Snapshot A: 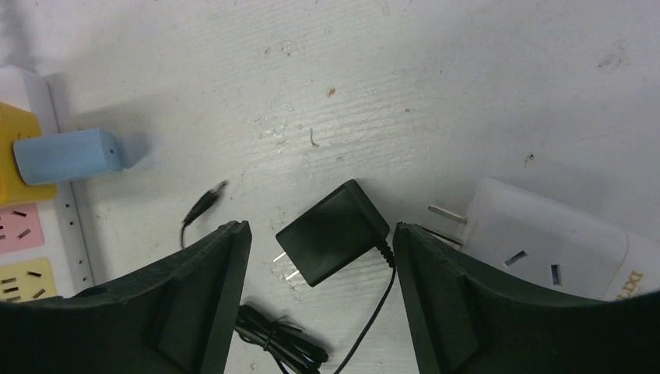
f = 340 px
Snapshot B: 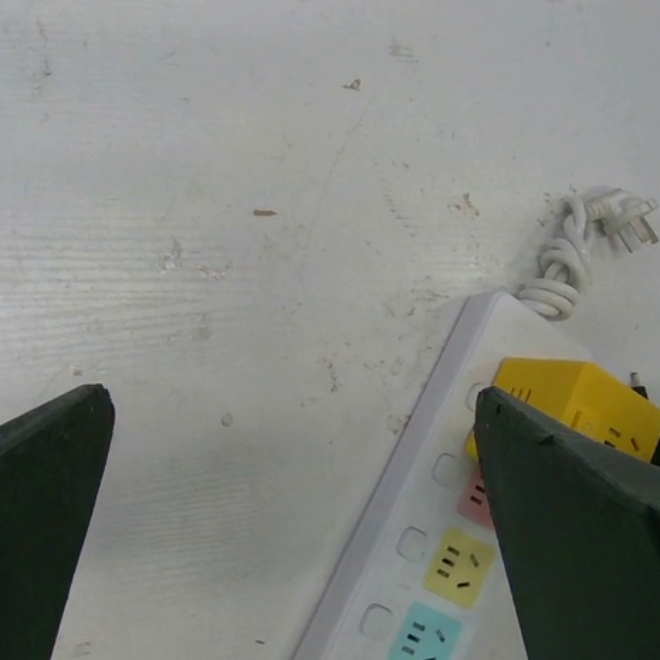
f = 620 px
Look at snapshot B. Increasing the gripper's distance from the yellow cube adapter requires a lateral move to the left.
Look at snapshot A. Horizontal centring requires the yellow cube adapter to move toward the right.
